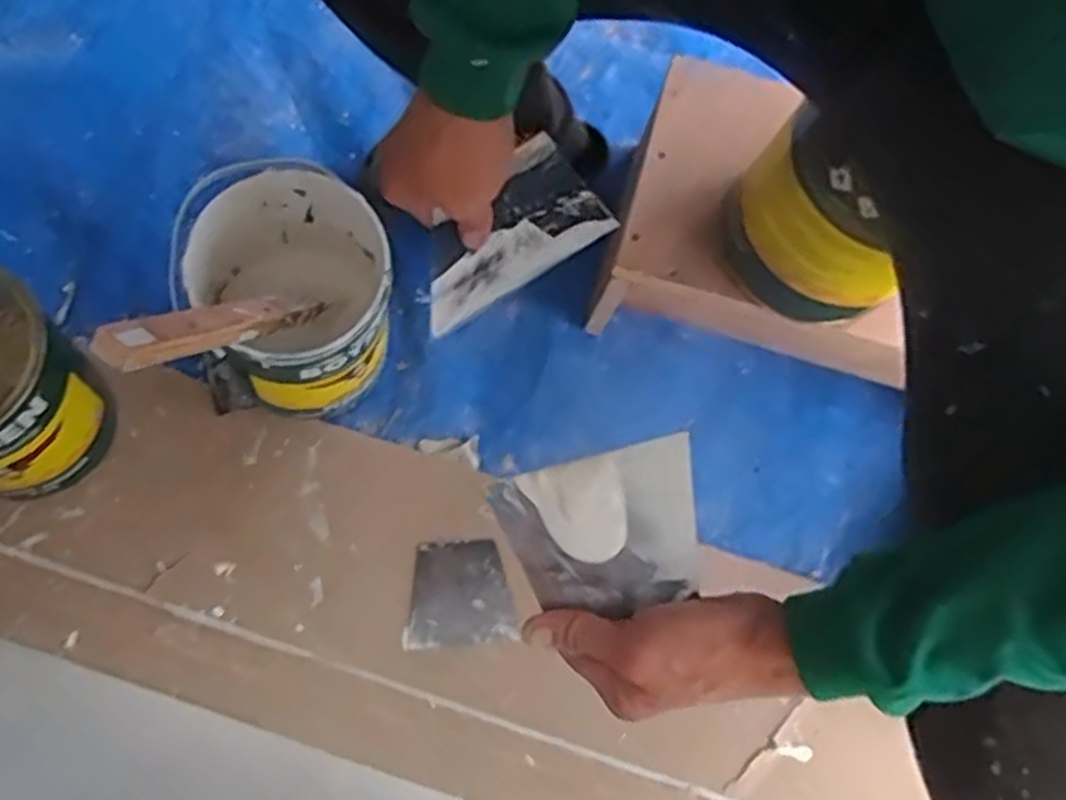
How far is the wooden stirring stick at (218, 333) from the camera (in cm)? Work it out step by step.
Edge pixels: (91, 351), (324, 309)
Real size ~ 18.9 cm
Size in the image = sqrt((324 - 91)**2 + (351 - 309)**2) = 237 px
Focal length ~ 880 px
Distance from the camera = focal length * real size / size in the image = 880 * 18.9 / 237 = 70.2 cm
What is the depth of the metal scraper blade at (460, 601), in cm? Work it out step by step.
Edge pixels: (402, 632), (519, 632)
Real size ~ 11.4 cm
Size in the image = 519 - 402 = 117 px
Distance from the camera = focal length * real size / size in the image = 880 * 11.4 / 117 = 85.7 cm
